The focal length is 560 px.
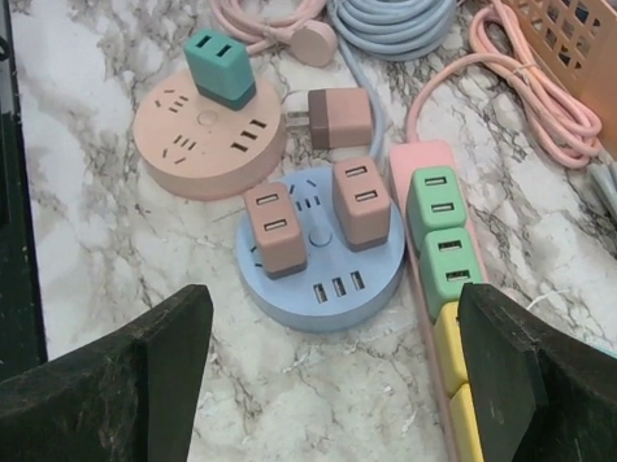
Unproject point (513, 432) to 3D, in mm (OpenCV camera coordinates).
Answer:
(37, 37, 99)

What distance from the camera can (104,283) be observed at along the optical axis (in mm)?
393

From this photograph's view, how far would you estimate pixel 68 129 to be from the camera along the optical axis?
18.26 inches

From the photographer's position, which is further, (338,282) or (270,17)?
(270,17)

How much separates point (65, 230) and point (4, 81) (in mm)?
168

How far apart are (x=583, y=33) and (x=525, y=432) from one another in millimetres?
383

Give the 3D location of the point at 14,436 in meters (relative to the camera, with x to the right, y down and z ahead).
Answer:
(-0.032, 0.023, 0.066)

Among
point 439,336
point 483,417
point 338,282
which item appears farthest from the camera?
point 338,282

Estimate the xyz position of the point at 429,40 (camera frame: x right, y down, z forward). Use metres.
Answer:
(0.098, -0.154, 0.445)

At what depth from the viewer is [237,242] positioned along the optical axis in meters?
0.365

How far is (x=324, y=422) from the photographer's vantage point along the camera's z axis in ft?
1.091

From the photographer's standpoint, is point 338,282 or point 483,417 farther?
point 338,282

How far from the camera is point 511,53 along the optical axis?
46.1 centimetres

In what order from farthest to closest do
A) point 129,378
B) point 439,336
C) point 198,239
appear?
point 198,239 > point 439,336 > point 129,378

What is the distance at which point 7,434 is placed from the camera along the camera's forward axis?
6.5cm

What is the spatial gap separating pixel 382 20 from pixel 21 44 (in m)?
0.321

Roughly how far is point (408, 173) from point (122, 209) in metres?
0.207

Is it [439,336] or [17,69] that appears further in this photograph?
[17,69]

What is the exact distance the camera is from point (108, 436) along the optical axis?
0.295ft

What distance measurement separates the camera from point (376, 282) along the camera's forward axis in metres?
0.341

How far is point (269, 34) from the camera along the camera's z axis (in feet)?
1.541

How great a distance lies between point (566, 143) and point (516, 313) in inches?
12.44

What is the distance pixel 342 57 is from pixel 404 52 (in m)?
0.054
